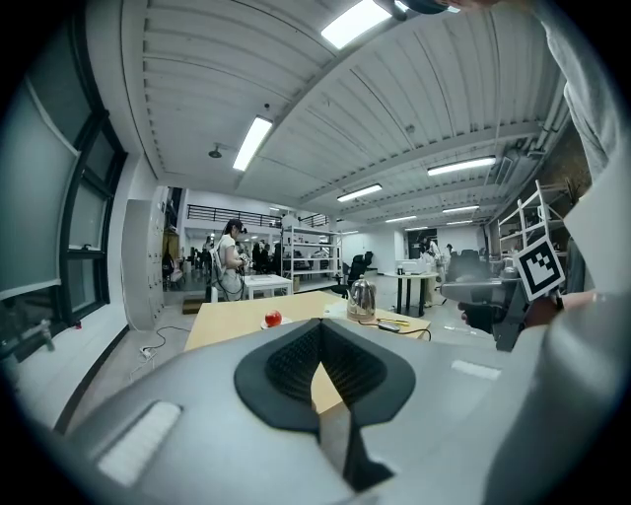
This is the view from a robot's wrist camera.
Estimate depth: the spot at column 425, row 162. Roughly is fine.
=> 91 in
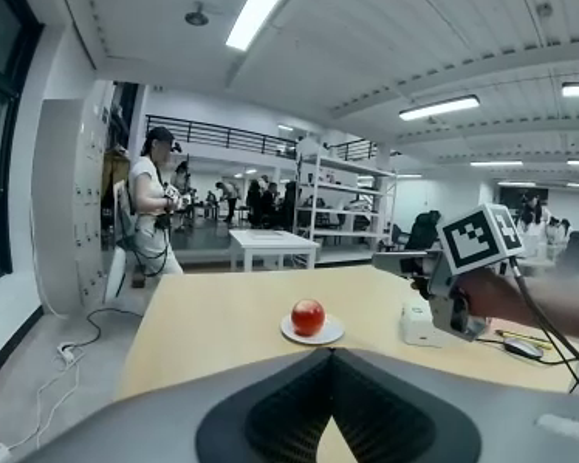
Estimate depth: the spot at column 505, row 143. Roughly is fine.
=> 138 in
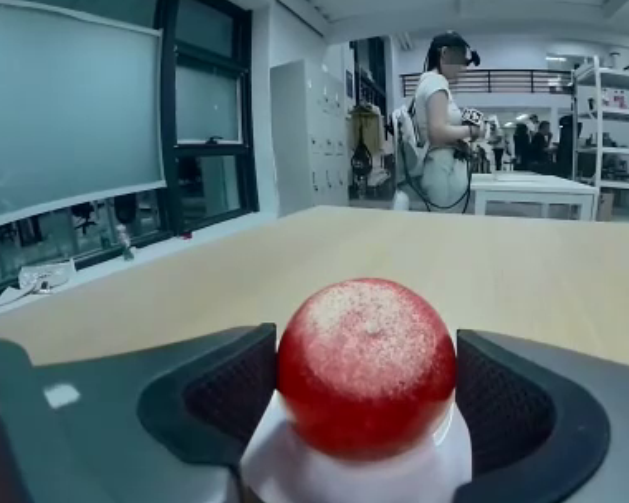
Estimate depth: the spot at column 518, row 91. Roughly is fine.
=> 147 in
